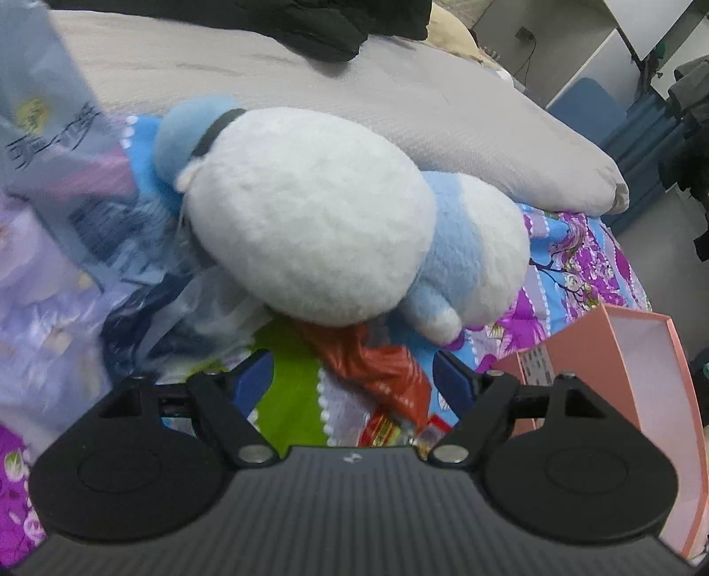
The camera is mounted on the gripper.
Q: For this image, determine the depth of point (318, 207). Measure in cm.
A: 13.1
Q: Does point (236, 169) lie farther from the camera than point (576, 311)?
A: no
Q: is the camera less than 80 centimetres away from point (319, 84)
A: yes
Q: If you measured from the camera, how much farther would point (434, 17) be than point (433, 250)? Measure in cm.
A: 50.0
